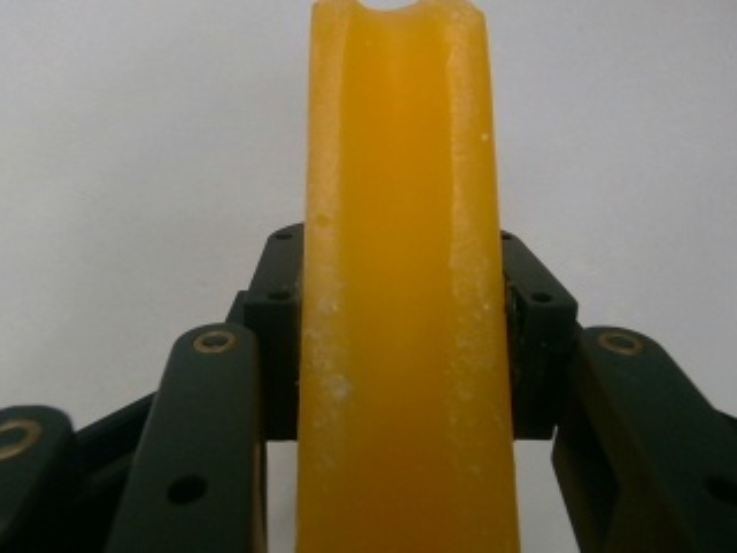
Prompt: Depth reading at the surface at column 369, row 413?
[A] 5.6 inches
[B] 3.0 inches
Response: B

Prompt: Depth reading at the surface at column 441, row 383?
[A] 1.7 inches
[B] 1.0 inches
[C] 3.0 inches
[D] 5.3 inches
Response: C

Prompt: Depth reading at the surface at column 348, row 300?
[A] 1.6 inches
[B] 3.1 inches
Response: B

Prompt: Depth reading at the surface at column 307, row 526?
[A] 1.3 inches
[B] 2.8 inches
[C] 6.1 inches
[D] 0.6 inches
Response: B

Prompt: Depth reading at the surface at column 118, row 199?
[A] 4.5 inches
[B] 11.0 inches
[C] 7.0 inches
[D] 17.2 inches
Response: C

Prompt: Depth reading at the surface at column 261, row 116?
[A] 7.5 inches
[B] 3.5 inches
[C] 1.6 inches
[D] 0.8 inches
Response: A

